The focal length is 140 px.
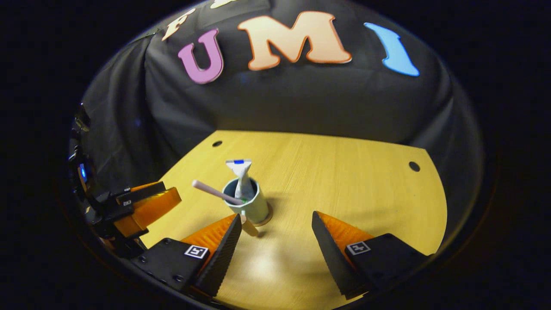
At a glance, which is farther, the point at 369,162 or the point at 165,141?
the point at 165,141

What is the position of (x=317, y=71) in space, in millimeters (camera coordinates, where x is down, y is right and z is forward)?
(-302, 128, 329)

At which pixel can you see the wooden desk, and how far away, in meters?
(353, 181), 0.355 meters

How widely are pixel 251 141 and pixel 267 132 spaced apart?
9.4 centimetres

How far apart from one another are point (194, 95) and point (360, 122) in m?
0.742

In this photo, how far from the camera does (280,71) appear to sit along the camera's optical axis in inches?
14.35

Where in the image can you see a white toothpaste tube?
(241, 174)

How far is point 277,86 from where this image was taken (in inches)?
16.13

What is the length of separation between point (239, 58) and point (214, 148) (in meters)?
0.492

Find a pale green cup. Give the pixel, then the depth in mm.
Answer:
[253, 206], 246 mm

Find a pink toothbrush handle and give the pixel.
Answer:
[212, 192]

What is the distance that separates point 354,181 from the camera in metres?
0.351

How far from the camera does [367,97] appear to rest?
1.066ft

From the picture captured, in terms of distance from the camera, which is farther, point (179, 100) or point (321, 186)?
point (179, 100)

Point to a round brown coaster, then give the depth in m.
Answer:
(267, 219), 0.309 m

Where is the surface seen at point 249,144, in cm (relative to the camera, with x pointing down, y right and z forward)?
(-7.0, -12.0, 61.2)

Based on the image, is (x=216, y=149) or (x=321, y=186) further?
(x=216, y=149)

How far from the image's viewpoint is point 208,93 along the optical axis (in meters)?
0.509

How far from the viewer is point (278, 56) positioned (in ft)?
1.055

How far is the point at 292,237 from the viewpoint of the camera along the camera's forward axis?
10.38 inches

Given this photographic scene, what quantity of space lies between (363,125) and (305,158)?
25.4cm

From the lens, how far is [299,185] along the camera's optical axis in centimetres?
38.5
